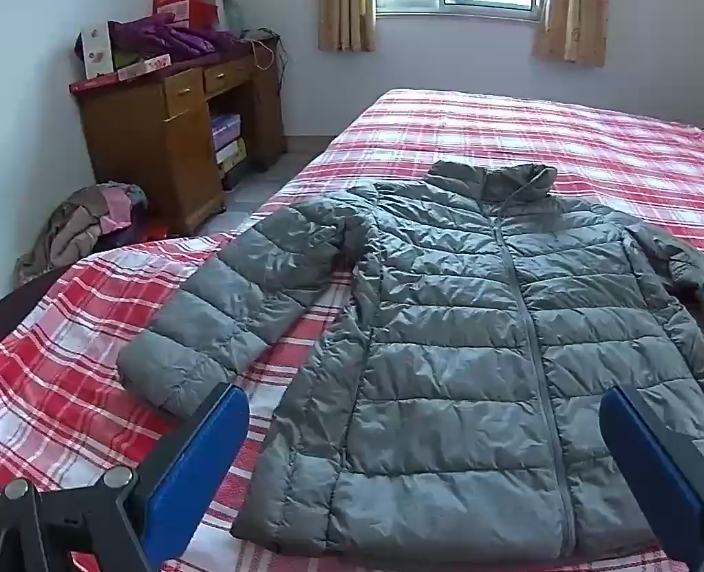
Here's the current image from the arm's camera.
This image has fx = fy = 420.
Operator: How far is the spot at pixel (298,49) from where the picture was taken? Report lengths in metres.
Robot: 2.318 metres
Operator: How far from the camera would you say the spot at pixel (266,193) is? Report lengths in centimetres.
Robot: 220.8 centimetres
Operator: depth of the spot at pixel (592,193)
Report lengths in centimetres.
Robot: 73.5 centimetres
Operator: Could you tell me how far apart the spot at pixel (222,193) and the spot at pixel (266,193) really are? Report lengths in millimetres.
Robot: 254 millimetres
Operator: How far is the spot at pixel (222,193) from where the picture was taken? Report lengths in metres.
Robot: 2.060 metres
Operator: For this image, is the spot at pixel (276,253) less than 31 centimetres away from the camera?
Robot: no
